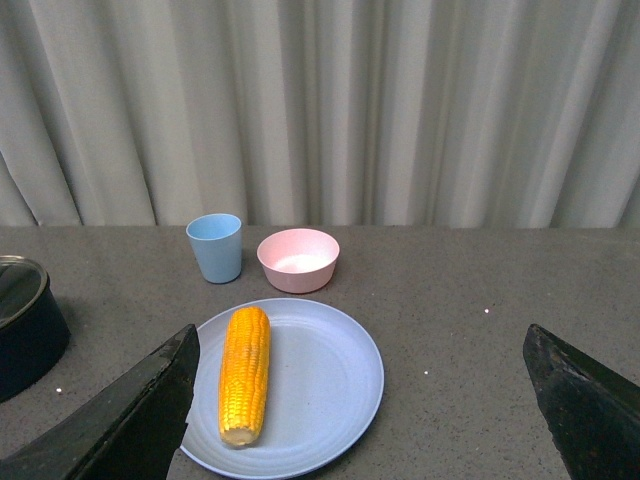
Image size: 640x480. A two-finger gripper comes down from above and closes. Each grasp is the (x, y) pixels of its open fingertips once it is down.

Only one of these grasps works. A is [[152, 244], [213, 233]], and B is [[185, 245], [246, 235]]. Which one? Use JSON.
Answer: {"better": "B", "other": "finger_hits_object"}

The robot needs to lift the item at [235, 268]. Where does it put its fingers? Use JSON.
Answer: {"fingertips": [[185, 248], [247, 238]]}

